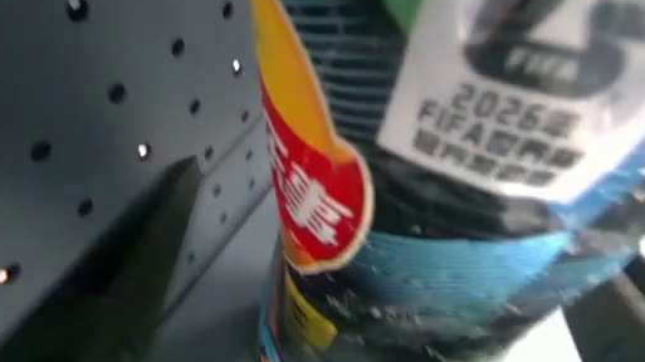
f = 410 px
> Tell me which of point x=209, y=326 and point x=24, y=43 sits nearer to the lens.
Point x=24, y=43
> Identify the one closer to the camera: point x=74, y=32 or point x=214, y=123.
Point x=74, y=32
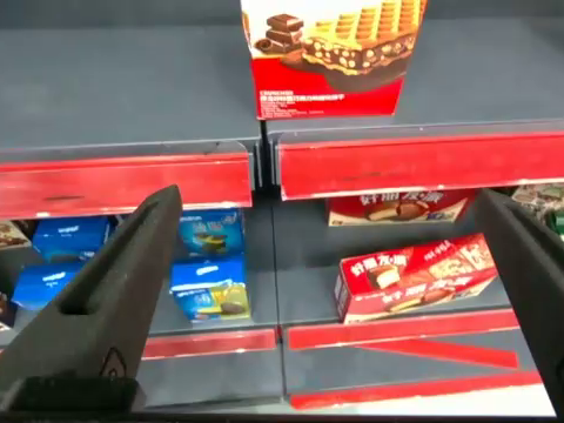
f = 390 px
> Tell me which of point x=22, y=261 and point x=19, y=380 sits nearer to the lens.
Point x=19, y=380
> Identify the one closer to the camera: point x=39, y=139 or point x=309, y=216.
Point x=39, y=139
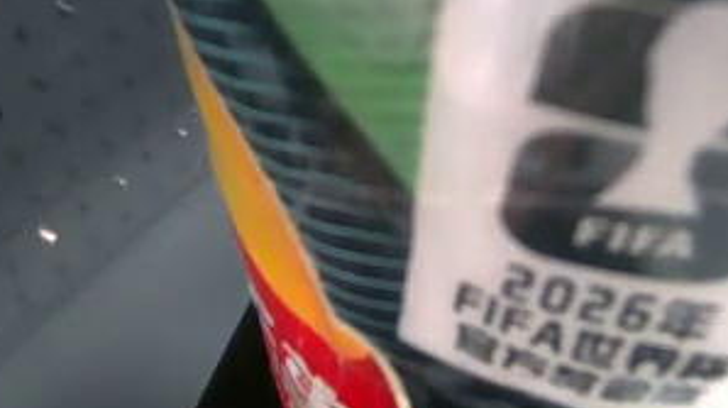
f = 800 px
> Tell me which of point x=18, y=79 and point x=152, y=301 sits nearer to the lens.
Point x=18, y=79
